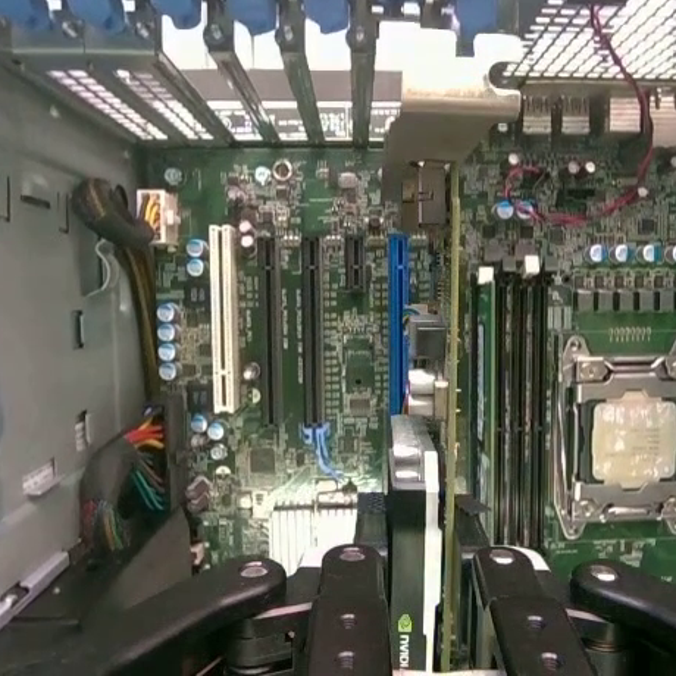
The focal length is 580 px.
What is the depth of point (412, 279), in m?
0.278
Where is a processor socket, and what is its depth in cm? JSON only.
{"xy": [628, 454], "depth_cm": 28.4}
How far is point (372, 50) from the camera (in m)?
0.167
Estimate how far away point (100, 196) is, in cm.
21.0
